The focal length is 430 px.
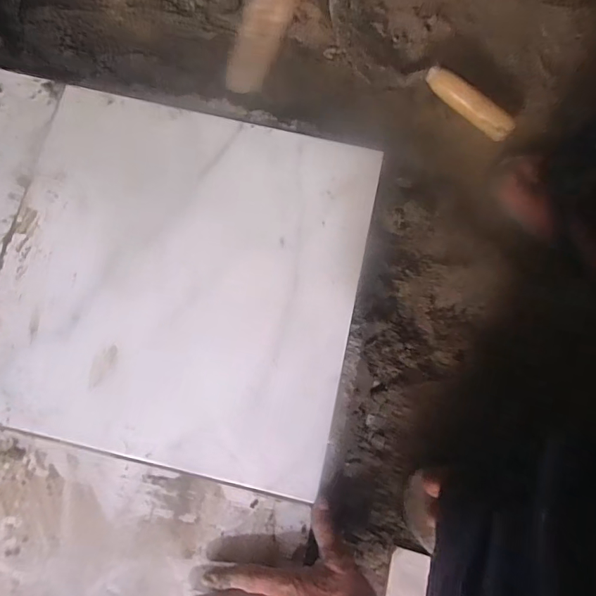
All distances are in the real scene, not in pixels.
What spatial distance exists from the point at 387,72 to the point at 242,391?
46.3 centimetres

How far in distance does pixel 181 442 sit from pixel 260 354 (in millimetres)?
122

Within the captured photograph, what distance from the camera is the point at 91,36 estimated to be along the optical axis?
56.5cm

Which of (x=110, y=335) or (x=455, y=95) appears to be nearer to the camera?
(x=110, y=335)

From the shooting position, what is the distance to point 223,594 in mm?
413

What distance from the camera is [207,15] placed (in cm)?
59.4

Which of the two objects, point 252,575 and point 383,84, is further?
point 383,84

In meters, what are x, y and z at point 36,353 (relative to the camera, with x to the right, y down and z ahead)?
(-0.284, 0.060, 0.452)

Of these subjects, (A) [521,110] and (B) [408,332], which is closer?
(B) [408,332]

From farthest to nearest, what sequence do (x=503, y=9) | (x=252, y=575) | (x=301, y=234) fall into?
(x=503, y=9) > (x=301, y=234) > (x=252, y=575)

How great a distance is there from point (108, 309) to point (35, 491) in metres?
0.20

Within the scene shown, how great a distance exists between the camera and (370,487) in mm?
501

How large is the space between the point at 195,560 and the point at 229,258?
31.1cm

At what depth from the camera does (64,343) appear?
45.4 centimetres

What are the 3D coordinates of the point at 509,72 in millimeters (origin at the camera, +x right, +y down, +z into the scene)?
(294, -317, 614)

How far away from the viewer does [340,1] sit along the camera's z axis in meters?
0.60

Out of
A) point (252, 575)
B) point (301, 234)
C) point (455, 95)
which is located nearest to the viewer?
point (252, 575)

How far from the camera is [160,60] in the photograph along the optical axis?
0.56 metres

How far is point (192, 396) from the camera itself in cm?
45.2

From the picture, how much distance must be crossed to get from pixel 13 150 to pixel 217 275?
11.43 inches

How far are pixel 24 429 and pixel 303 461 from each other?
0.963ft

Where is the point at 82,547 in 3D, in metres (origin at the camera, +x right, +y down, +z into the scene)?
(-0.215, 0.247, 0.428)

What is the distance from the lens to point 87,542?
429 millimetres
